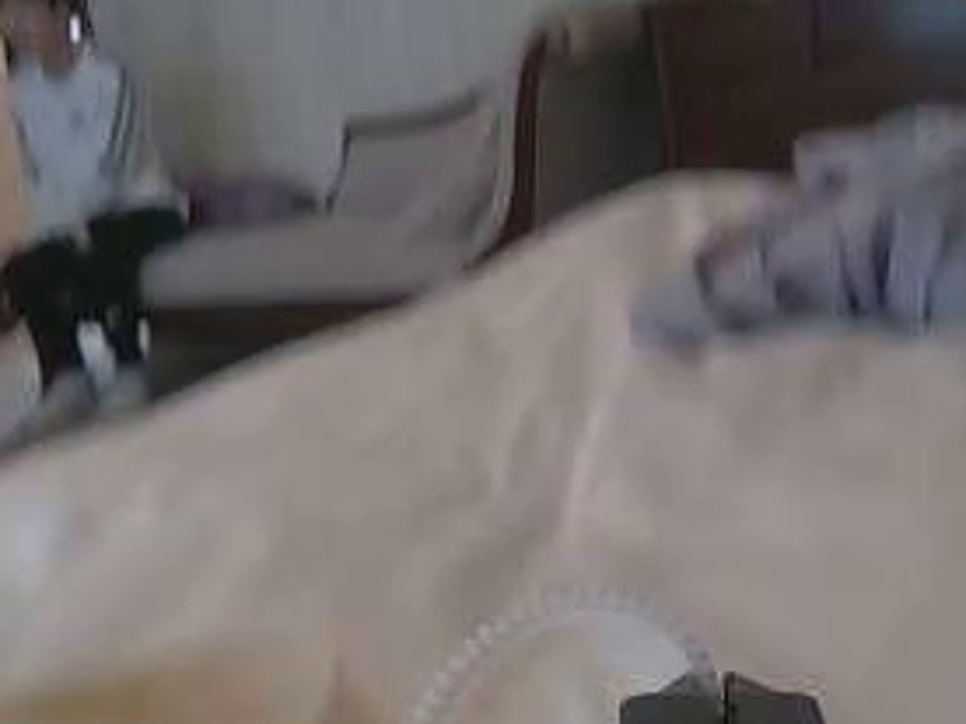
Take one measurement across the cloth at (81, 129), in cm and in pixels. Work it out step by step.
Actual span: about 37.6 cm
Edge pixels: (67, 73), (102, 212)
Span in pixels = sqrt((102 - 67)^2 + (212 - 73)^2) = 143 px
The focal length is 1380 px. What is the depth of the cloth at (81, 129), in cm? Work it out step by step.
Distance from the camera = focal length * actual span / span in pixels = 1380 * 37.6 / 143 = 362.9 cm
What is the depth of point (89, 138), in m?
3.67
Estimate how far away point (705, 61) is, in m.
3.08
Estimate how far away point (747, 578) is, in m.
0.56
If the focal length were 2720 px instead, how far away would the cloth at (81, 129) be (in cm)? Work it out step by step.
Distance from the camera = focal length * actual span / span in pixels = 2720 * 37.6 / 143 = 715.2 cm
